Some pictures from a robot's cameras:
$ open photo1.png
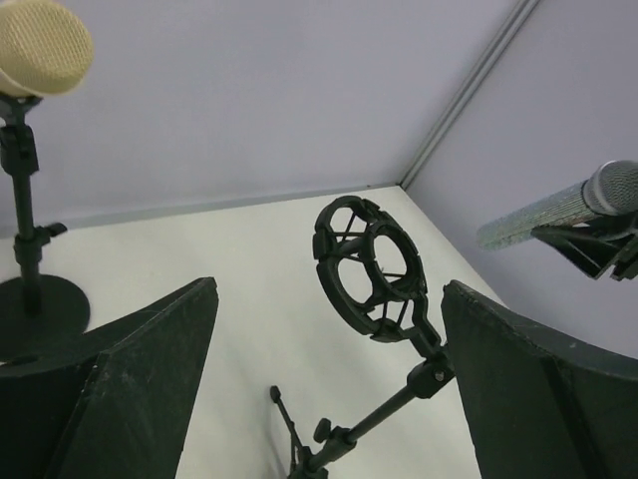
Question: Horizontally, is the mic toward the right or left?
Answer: right

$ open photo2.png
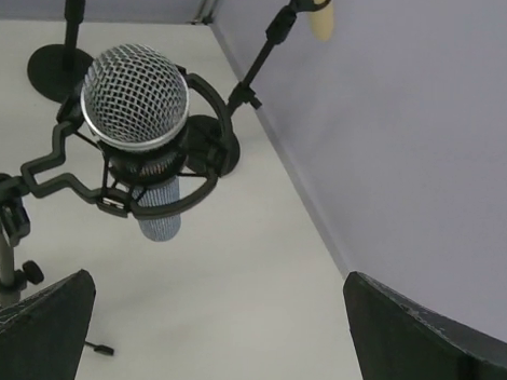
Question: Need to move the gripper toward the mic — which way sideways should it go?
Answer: left

